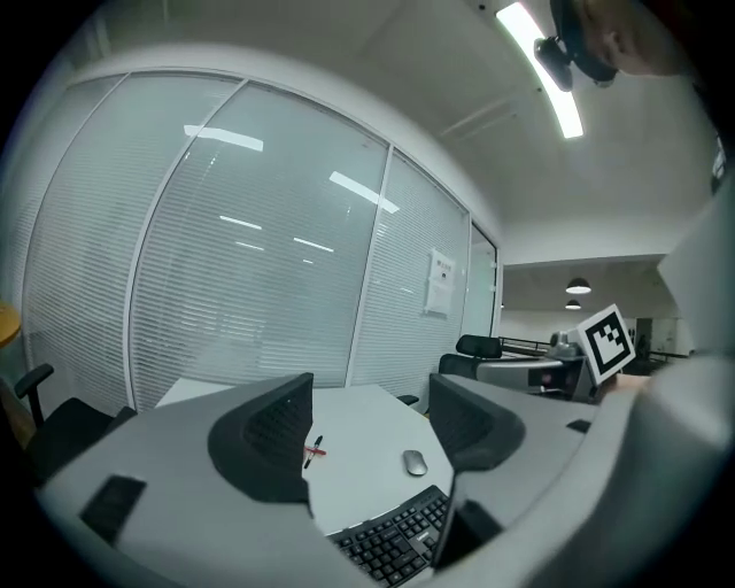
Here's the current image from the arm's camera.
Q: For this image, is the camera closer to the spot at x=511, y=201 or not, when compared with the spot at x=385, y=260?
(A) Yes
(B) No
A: B
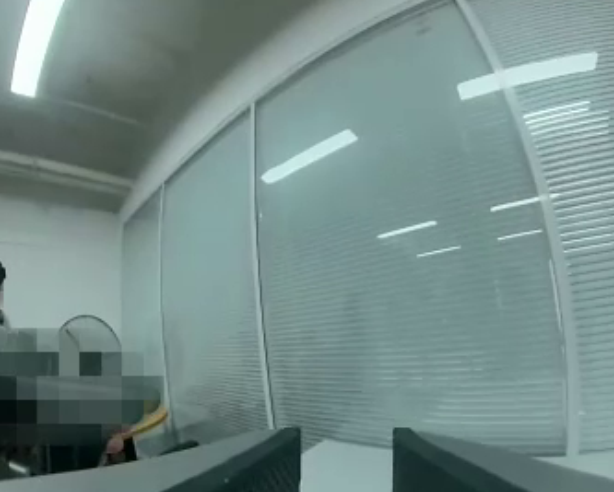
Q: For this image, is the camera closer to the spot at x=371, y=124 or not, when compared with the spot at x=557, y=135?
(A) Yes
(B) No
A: B
